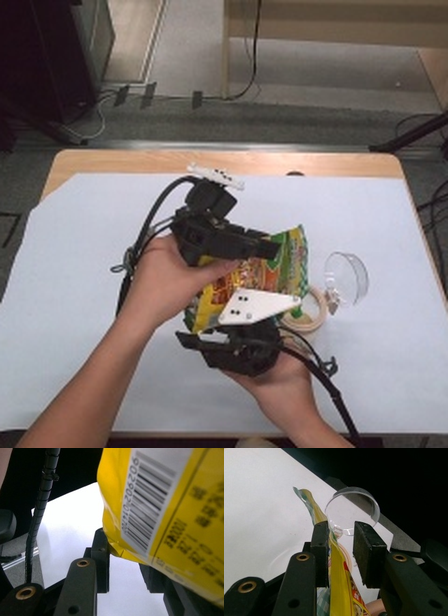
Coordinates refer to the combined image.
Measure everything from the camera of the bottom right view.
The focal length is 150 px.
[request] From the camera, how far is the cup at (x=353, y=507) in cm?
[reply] 22.6 centimetres
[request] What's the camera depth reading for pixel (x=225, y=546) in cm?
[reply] 25.3 centimetres
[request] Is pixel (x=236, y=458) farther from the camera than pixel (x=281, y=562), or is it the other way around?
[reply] pixel (x=236, y=458)
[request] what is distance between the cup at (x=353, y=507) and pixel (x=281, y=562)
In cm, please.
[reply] 17.2 centimetres
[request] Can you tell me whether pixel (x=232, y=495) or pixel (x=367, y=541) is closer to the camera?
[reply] pixel (x=367, y=541)
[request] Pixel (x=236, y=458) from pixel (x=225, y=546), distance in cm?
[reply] 23.4 centimetres
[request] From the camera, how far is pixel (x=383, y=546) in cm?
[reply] 7.8 centimetres
